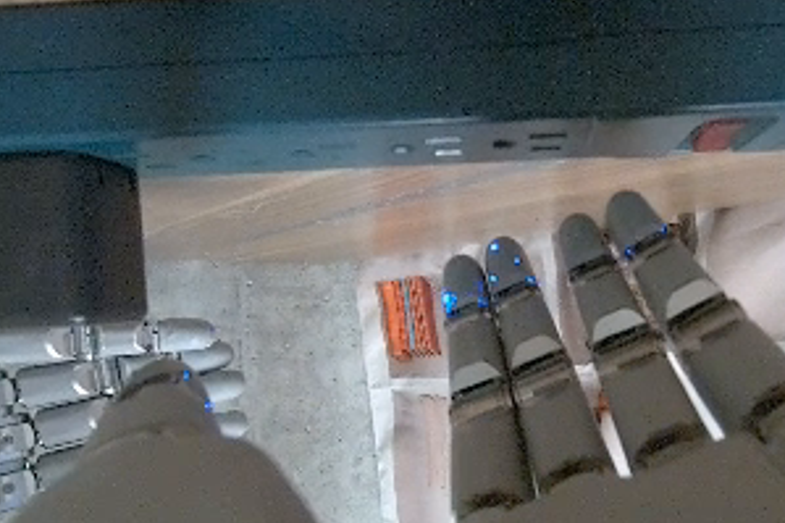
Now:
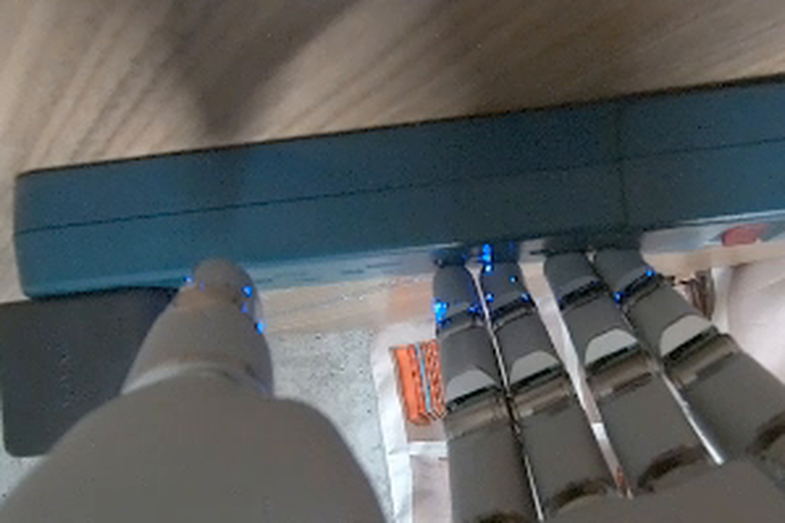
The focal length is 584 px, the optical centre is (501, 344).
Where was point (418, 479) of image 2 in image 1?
[400, 415]
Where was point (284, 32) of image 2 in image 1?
out of view
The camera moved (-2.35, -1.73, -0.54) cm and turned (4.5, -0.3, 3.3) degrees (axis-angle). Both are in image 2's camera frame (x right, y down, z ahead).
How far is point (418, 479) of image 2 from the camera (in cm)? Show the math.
Same point in image 1: (400, 415)
Lens distortion: small, but non-square pixels can throw off triangulation
Depth by eye ≈ 90.2 cm
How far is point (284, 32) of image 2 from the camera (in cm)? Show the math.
Same point in image 1: out of view, so can't triangulate
Depth by eye ≈ 11.6 cm
